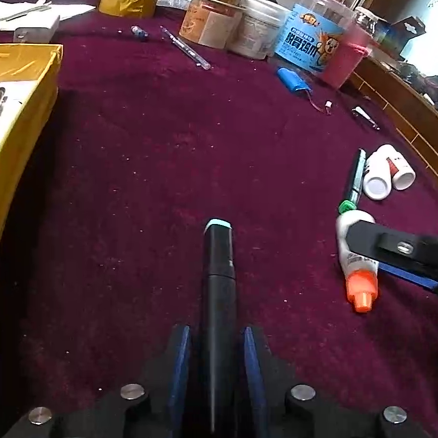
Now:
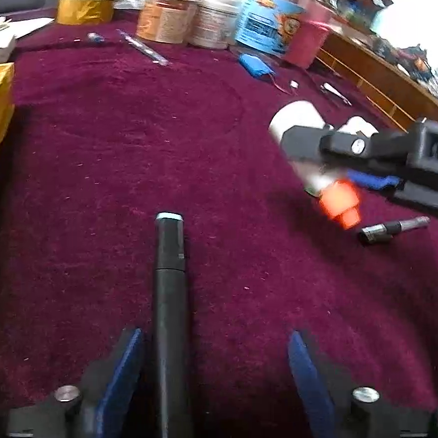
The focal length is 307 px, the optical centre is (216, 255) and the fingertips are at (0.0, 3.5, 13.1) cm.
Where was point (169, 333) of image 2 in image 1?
[219, 338]
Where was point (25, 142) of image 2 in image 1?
[68, 128]
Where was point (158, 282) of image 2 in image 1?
[209, 288]
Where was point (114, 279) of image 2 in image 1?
[161, 280]
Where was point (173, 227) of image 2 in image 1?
[223, 234]
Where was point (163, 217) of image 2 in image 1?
[213, 223]
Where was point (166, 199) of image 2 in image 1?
[212, 205]
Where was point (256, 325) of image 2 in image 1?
[295, 339]
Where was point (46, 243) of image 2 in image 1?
[91, 235]
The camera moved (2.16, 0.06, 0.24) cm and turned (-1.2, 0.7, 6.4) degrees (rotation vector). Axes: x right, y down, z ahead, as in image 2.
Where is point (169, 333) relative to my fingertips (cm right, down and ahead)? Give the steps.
Match in image 1: (219, 338)
Lens distortion: small
Corrected for the turn = (219, 338) rotated by (1.2, -0.7, -6.4) degrees = (224, 330)
Disparity in x = 224 - 169 = 55 px
Pixels from centre = 224 - 216 = 8 px
Depth = (focal length * move right - pixels from centre * move ahead) / disparity = (307 * 2.16 - 8 * 0.24) / 55 = (663.12 - 1.92) / 55 = 661.2 / 55 = 12.0 cm
Right of the camera = (x - centre x) * depth / focal length = (169 - 216) * 12.0 / 307 = -1.8 cm
Down from the camera = (y - centre y) * depth / focal length = (333 - 255) * 12.0 / 307 = 3.0 cm
From the fingertips = (right, down, depth) - fingertips = (-1.8, 3.0, 12.0) - (0.0, 3.5, 13.1) = (-1.8, -0.5, -1.1) cm
Between the fingers? yes
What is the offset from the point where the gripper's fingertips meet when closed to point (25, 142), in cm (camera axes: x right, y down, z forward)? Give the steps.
Match in image 1: (68, 128)
Lens distortion: too large to triangulate
Depth ≈ 17.1 cm
Right of the camera ≈ -13.2 cm
Down from the camera ≈ -7.8 cm
From the fingertips = (right, down, depth) - fingertips = (-13.2, -7.8, 17.1) - (0.0, 3.5, 13.1) = (-13.2, -11.3, 4.0) cm
Between the fingers? no
